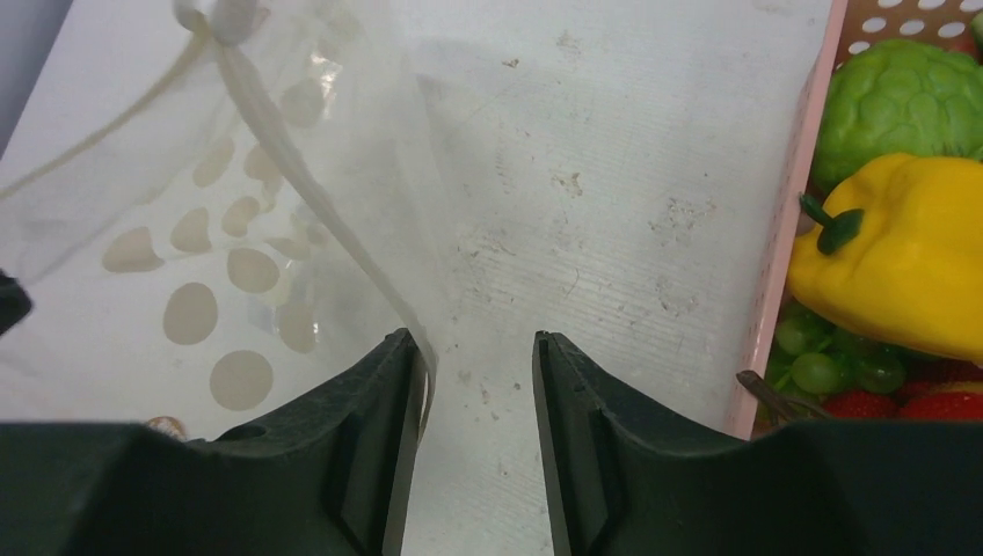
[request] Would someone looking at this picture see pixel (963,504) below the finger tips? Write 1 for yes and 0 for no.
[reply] 1.
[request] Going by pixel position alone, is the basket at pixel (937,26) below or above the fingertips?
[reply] Above.
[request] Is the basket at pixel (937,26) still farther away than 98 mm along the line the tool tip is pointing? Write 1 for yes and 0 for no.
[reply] 1
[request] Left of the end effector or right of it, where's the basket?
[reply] Right.
